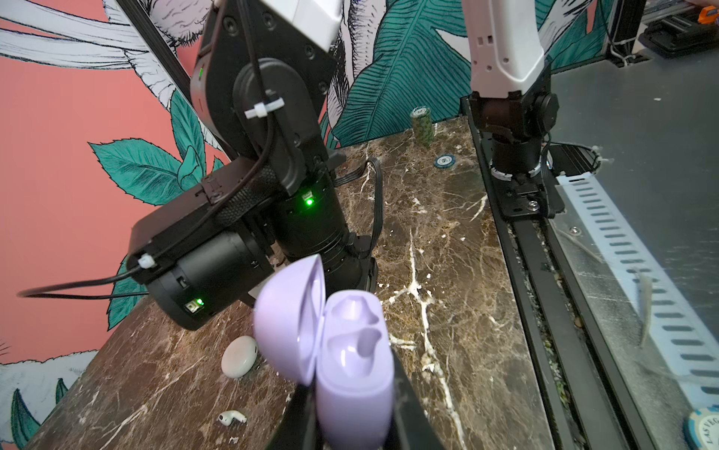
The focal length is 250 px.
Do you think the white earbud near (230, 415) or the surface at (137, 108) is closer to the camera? white earbud near (230, 415)
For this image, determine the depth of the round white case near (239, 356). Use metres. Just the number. 0.339
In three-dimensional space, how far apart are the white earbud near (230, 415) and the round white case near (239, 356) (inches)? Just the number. 2.4
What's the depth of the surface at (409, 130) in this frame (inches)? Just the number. 24.6
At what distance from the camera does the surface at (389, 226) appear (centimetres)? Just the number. 43.0
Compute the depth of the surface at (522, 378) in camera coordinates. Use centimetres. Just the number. 23.4
